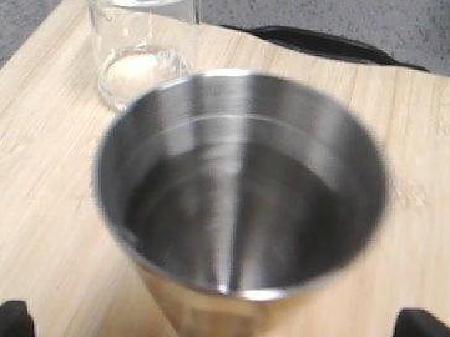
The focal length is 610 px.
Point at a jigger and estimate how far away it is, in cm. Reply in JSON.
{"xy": [239, 184], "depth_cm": 13.6}
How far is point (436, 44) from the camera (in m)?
0.35
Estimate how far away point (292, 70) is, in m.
0.30
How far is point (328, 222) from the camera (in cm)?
12.7
